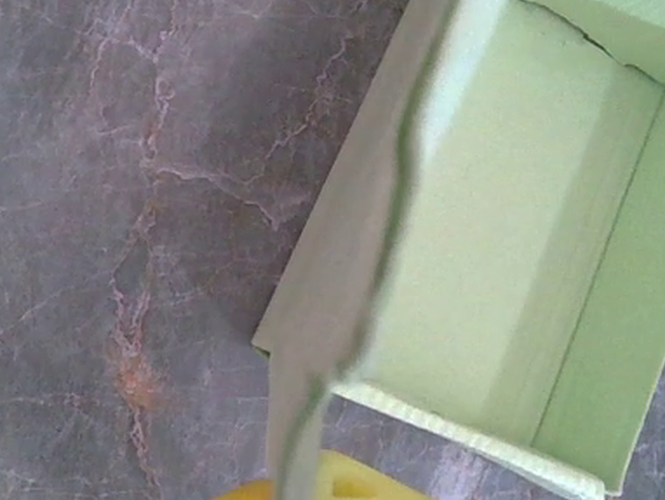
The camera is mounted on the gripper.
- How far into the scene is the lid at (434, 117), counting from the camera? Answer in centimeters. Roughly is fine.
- 22 cm, roughly.
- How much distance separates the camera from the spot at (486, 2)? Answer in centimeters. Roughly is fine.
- It's about 23 cm away.
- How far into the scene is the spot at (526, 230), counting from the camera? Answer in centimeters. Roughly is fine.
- Close to 23 cm.
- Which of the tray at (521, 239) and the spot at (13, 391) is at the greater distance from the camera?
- The tray at (521, 239) is further.
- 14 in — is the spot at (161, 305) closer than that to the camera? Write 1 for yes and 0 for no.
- 1
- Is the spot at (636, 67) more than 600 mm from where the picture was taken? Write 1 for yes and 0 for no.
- 0
